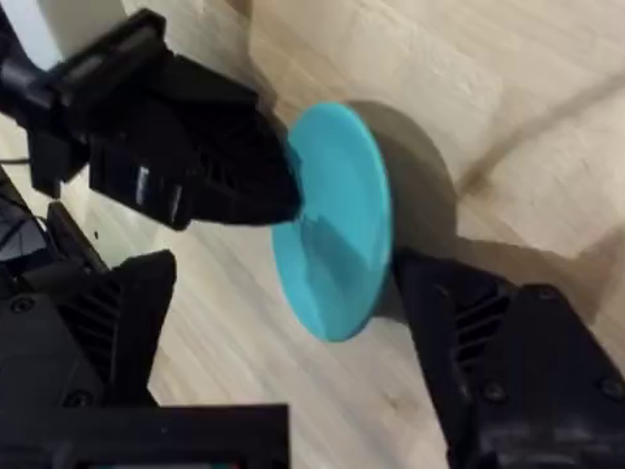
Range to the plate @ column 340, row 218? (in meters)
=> Seen from the camera, the plate @ column 340, row 218 lies at a depth of 0.230 meters.
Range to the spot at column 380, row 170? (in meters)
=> Seen from the camera, the spot at column 380, row 170 lies at a depth of 0.193 meters.
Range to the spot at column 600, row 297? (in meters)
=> Seen from the camera, the spot at column 600, row 297 lies at a depth of 0.189 meters.
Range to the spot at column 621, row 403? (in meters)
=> Seen from the camera, the spot at column 621, row 403 lies at a depth of 0.112 meters.
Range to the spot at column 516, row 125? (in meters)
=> Seen from the camera, the spot at column 516, row 125 lies at a depth of 0.194 meters.
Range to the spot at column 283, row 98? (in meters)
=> Seen from the camera, the spot at column 283, row 98 lies at a depth of 0.266 meters.
